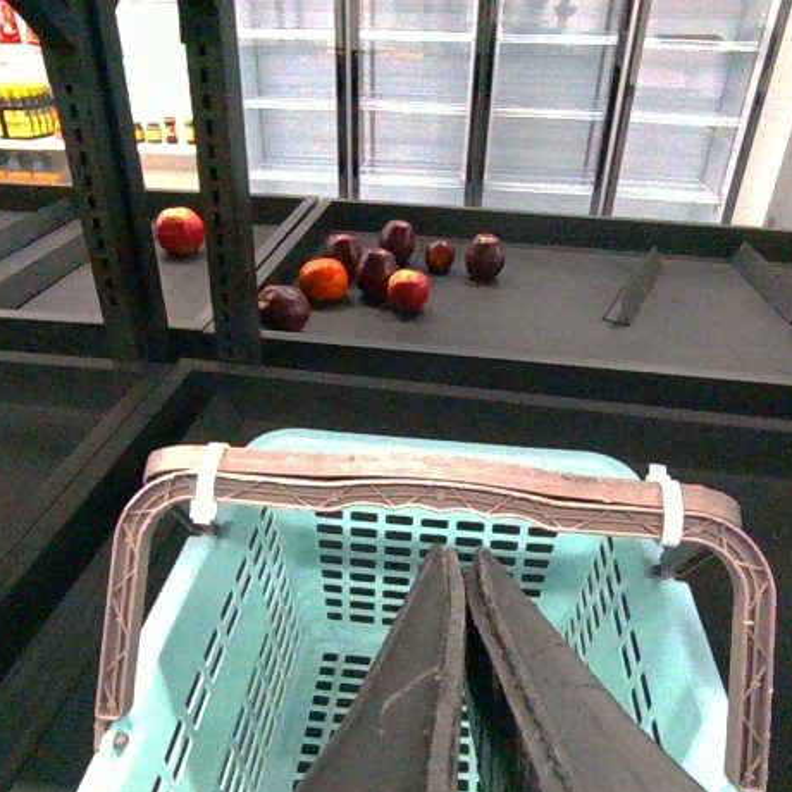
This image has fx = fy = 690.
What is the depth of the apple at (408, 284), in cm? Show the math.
Actual size ≈ 7.6 cm
Edges: (408, 269), (408, 312)
Apparent size = 312 - 269 = 43 px
Depth = focal length × actual size / apparent size = 690 × 7.6 / 43 = 122.0 cm
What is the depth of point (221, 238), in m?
0.80
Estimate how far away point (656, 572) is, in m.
0.39
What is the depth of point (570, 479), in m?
0.29
